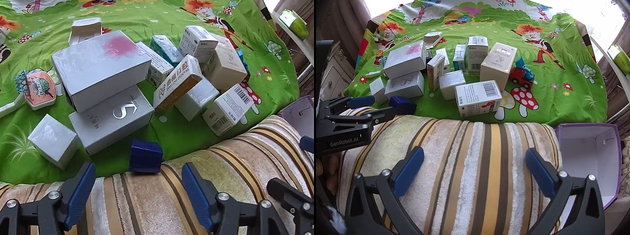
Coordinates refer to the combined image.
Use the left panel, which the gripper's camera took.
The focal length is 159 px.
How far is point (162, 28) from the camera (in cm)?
30.1
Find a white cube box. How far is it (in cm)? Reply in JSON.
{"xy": [53, 140], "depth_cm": 13.1}
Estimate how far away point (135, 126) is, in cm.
17.9
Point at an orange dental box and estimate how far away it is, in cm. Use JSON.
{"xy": [179, 84], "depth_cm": 15.6}
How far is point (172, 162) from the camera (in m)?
0.15
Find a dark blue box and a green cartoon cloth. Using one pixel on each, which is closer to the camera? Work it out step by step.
Dark blue box: at (145, 156), depth ≈ 12.8 cm
Green cartoon cloth: at (12, 158), depth ≈ 15.2 cm
Compare the depths: 12.8 < 15.2
Answer: dark blue box
